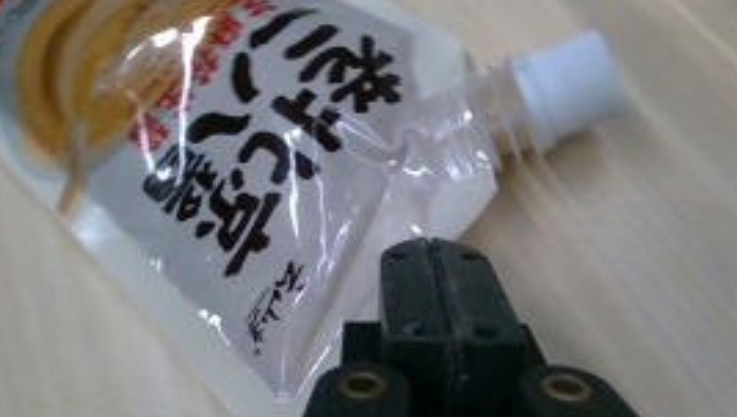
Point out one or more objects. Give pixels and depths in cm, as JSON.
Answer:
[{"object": "red-and-white spouted pouch", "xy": [200, 147], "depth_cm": 13.4}]

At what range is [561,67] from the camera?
0.121m

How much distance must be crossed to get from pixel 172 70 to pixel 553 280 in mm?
96

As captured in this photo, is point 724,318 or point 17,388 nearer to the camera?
point 724,318

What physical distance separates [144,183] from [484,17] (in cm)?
8.9

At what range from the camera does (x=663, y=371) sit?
107mm

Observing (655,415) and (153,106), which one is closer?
(655,415)

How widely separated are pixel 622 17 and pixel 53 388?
152 mm

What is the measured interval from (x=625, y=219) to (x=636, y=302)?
0.017m

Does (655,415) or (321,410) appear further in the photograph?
(655,415)

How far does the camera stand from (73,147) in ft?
0.478

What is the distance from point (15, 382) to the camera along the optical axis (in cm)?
13.2

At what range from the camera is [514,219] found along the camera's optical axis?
4.90 inches

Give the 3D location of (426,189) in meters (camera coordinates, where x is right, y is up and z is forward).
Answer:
(0.012, 0.004, 0.125)

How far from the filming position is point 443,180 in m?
0.125

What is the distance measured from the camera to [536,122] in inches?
4.81

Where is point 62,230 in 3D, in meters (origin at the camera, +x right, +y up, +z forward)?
(-0.075, -0.005, 0.146)

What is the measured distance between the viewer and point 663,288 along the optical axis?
11.3 cm
